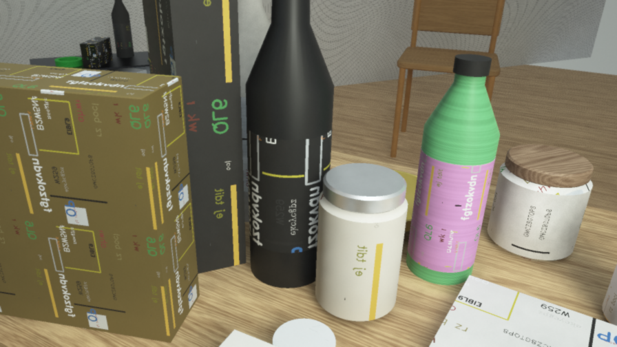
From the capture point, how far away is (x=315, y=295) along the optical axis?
1.464 feet

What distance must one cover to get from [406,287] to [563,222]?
17.2 cm

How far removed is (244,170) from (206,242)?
106 mm

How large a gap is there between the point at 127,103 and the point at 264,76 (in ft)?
0.383

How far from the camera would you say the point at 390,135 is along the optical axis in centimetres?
263.2

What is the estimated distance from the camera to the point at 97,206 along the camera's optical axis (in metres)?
0.353

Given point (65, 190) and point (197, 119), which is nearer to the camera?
point (65, 190)

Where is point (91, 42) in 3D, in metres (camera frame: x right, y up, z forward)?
(-0.898, 0.544, 2.033)

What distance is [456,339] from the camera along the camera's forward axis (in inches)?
15.38

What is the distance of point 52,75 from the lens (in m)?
0.356

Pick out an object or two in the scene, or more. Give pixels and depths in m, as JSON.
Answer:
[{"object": "jar", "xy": [360, 240], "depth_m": 0.384}, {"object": "bottle", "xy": [454, 177], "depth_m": 0.428}]

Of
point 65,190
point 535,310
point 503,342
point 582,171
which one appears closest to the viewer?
point 65,190

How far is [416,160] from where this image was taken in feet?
7.682

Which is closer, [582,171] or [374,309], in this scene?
[374,309]

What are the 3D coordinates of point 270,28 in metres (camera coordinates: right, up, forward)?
(-0.030, 0.116, 0.393)

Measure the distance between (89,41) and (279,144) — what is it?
194.0cm

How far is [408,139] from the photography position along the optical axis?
2591 millimetres

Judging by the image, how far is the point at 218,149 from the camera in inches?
17.17
